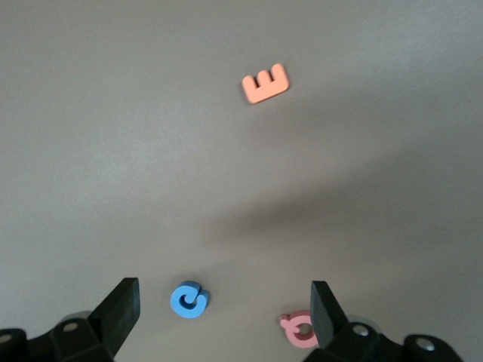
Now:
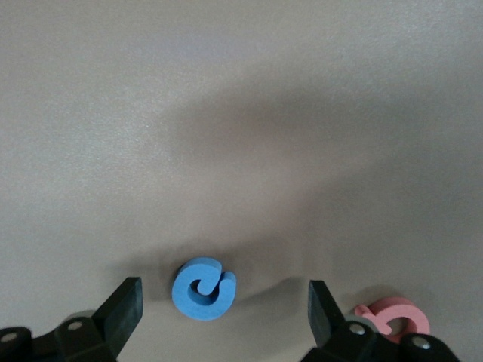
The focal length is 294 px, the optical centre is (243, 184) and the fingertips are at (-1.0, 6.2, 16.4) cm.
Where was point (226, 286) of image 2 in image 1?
[201, 299]
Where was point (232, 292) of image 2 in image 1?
[204, 303]
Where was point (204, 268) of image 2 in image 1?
[188, 288]
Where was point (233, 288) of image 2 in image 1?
[205, 300]
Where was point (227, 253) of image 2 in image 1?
[203, 277]
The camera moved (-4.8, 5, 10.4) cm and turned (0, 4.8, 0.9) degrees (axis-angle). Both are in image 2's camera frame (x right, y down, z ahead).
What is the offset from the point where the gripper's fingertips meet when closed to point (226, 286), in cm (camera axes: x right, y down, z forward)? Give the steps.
In image 1: (201, 299)
Lens distortion: small
With the camera's turn undone = (201, 299) rotated by (0, -4.8, -0.9) degrees = (177, 302)
Disparity in x = 177 - 226 = -49 px
Pixels from centre = 177 - 243 = -66 px
Depth = (focal length * move right - pixels from centre * move ahead) / disparity = (294 * (-4.8) - (-66) * 10.4) / (-49) = (-1411.2 - (-686.4)) / (-49) = -724.8 / (-49) = 14.8 cm
Right of the camera = (x - centre x) * depth / focal length = (226 - 243) * 14.8 / 294 = -0.9 cm
Down from the camera = (y - centre y) * depth / focal length = (286 - 184) * 14.8 / 294 = 5.1 cm
From the fingertips = (right, down, depth) - fingertips = (-0.9, 5.1, 14.8) - (-1.0, 6.2, 16.4) = (0.1, -1.1, -1.6) cm
Between the fingers? maybe
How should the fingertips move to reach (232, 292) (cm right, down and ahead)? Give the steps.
In image 1: (204, 303)
Lens distortion: small
With the camera's turn undone = (204, 303) rotated by (0, -4.8, -0.9) degrees = (181, 306)
Disparity in x = 181 - 232 = -51 px
Pixels from centre = 181 - 243 = -62 px
Depth = (focal length * move right - pixels from centre * move ahead) / disparity = (294 * (-4.8) - (-62) * 10.4) / (-51) = (-1411.2 - (-644.8)) / (-51) = -766.4 / (-51) = 15.0 cm
Right of the camera = (x - centre x) * depth / focal length = (232 - 243) * 15.0 / 294 = -0.6 cm
Down from the camera = (y - centre y) * depth / focal length = (292 - 184) * 15.0 / 294 = 5.5 cm
From the fingertips = (right, down, depth) - fingertips = (-0.6, 5.5, 15.0) - (-1.0, 6.2, 16.4) = (0.4, -0.7, -1.4) cm
Between the fingers? yes
